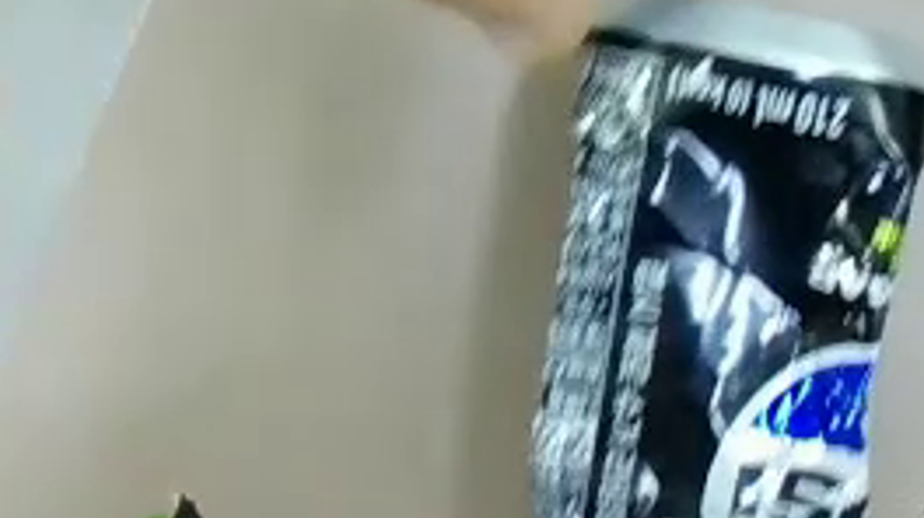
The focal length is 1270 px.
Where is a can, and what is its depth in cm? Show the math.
Pixel: (729, 435)
Edge pixels: (537, 405), (873, 452)
Apparent span = √((873 - 537)² + (452 - 405)²) = 339 px
Physical span ≈ 4.4 cm
Distance from the camera = focal length · physical span / apparent span = 1270 · 4.4 / 339 = 16.5 cm
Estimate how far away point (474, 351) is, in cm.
19.8
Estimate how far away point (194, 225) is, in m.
0.196
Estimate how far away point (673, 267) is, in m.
0.150
